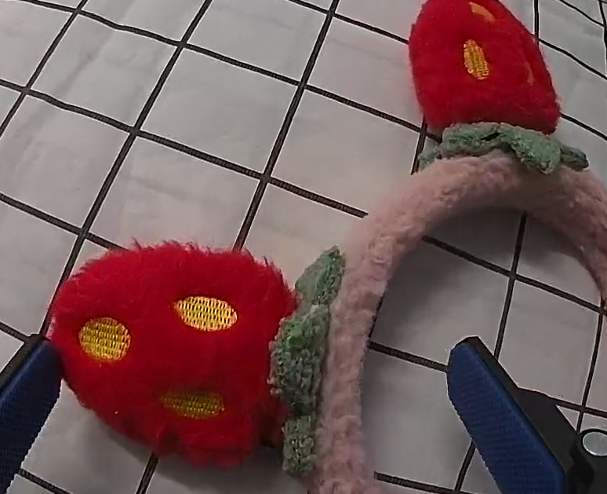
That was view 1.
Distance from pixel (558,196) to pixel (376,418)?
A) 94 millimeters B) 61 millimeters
A
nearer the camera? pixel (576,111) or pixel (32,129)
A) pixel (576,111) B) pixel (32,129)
B
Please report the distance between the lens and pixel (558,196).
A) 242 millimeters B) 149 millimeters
B
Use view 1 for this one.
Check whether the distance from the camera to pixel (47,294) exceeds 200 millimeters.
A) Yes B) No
B
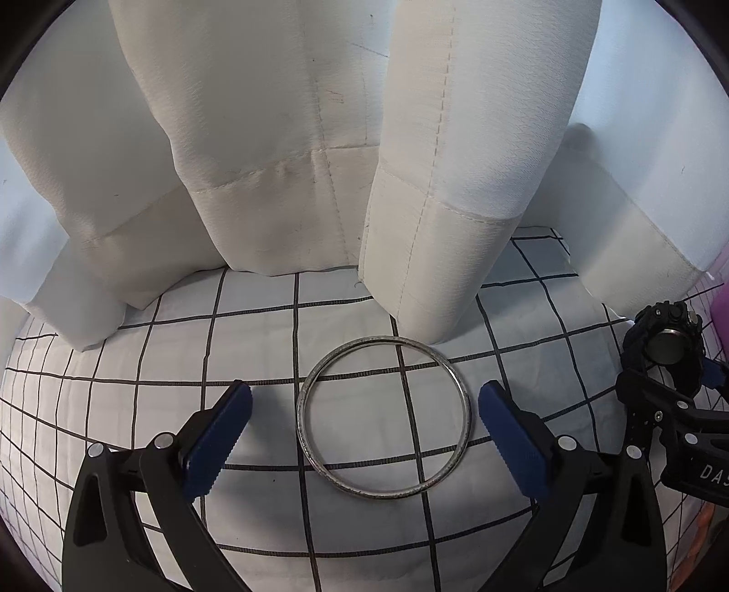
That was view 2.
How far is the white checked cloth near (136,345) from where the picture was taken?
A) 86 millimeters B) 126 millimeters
B
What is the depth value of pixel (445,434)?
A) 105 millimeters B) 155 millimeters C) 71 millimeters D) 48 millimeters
A
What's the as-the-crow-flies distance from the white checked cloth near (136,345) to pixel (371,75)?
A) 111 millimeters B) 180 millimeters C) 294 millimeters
B
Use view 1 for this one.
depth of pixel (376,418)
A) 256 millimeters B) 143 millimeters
B
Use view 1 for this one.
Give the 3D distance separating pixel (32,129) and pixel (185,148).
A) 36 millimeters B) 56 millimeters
B
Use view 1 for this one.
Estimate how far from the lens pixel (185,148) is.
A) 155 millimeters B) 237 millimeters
A
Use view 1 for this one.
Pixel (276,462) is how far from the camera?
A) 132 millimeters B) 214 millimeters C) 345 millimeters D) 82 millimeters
A
